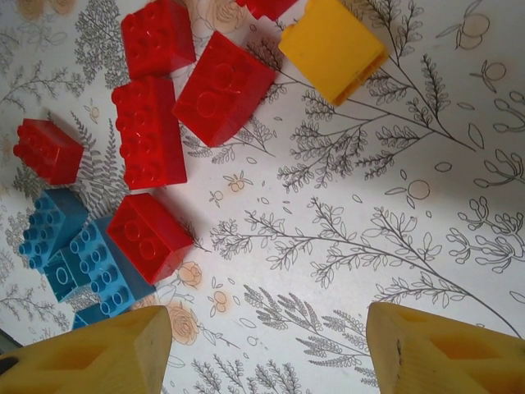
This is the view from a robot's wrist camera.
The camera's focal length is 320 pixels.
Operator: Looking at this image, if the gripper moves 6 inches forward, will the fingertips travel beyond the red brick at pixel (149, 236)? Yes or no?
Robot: Yes.
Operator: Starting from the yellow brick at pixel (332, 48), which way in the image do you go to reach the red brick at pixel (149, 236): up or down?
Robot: Down.
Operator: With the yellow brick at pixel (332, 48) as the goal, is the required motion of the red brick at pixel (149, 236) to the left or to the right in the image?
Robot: Right.
